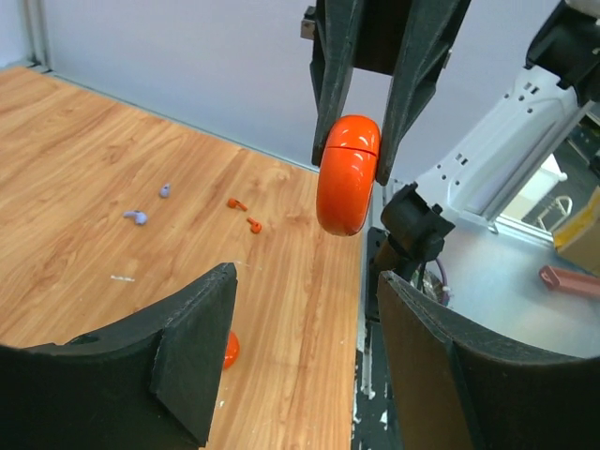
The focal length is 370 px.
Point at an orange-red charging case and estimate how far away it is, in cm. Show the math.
Position in the image: (349, 163)
Edge pixels: (336, 235), (358, 116)
Size in the image = √((358 - 336)² + (235 - 116)²) = 121 px
Physical size ≈ 4.6 cm
Depth = focal length × physical size / size in the image = 370 × 4.6 / 121 = 14.1 cm
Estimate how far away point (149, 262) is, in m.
0.454
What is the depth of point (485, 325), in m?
0.566
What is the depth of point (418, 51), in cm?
13.7
